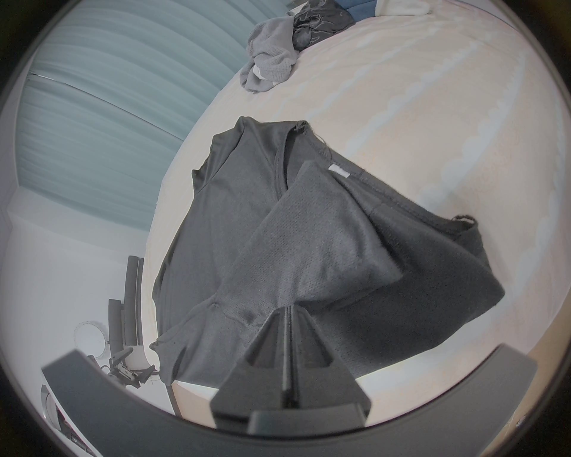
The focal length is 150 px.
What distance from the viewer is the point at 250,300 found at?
0.12 m

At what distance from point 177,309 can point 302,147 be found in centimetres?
34.8

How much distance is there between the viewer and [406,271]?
0.07 m

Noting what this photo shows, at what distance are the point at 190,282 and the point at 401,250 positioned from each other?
28.2 centimetres

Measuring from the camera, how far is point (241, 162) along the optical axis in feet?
0.69

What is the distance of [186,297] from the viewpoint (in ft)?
0.74

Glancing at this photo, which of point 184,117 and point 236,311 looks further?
point 184,117

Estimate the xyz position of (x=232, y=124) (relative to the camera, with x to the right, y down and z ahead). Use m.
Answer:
(-0.126, -0.246, 0.313)

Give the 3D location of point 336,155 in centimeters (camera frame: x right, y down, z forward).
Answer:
(4.4, -6.4, 12.3)

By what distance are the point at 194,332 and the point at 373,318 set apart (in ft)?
0.78

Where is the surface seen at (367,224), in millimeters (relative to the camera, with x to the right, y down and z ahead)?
(49, -3, 86)

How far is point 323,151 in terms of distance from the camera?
13.2 centimetres

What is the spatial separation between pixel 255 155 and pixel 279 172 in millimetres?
66

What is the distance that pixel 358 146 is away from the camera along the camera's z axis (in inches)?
4.48

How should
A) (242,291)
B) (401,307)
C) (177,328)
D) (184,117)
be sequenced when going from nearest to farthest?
(401,307)
(242,291)
(177,328)
(184,117)

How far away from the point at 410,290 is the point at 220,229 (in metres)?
0.21

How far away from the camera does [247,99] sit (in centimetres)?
31.6

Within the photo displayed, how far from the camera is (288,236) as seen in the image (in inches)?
4.41

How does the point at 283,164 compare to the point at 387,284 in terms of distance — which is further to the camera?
the point at 283,164

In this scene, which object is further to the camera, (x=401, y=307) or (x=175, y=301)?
(x=175, y=301)

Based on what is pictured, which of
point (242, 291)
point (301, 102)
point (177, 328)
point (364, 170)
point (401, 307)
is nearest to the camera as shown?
point (401, 307)

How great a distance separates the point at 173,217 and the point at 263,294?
1.583 feet

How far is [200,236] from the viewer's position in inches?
9.29
